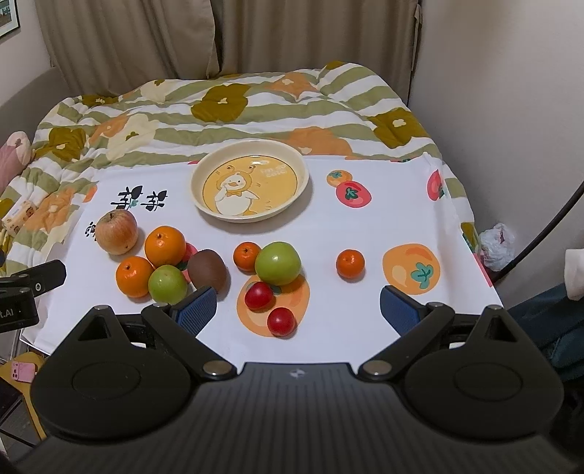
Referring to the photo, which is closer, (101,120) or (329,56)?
(101,120)

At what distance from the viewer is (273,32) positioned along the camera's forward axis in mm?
1144

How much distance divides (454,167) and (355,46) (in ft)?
2.71

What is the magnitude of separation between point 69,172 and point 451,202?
1.26 m

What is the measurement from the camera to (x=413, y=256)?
1.217ft

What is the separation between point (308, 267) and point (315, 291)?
37mm

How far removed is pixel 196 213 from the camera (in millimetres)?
428

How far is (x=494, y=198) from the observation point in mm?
774

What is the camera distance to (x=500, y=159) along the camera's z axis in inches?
28.25

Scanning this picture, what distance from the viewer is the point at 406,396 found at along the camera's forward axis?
0.147 feet

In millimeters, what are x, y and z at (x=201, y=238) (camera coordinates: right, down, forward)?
(-142, 21, 397)

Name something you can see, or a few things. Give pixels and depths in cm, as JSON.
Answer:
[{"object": "small green apple", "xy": [167, 284], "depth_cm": 30.1}, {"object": "white fruit-print cloth", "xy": [328, 226], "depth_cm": 40.8}]

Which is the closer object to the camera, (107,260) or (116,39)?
(107,260)

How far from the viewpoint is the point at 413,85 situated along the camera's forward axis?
126.9cm

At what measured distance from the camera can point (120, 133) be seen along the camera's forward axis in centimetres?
94.0

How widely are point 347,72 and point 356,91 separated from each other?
0.390 ft

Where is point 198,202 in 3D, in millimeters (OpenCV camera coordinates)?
(-149, -33, 400)

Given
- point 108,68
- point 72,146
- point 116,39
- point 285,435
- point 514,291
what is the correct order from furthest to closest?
point 108,68 → point 116,39 → point 72,146 → point 514,291 → point 285,435
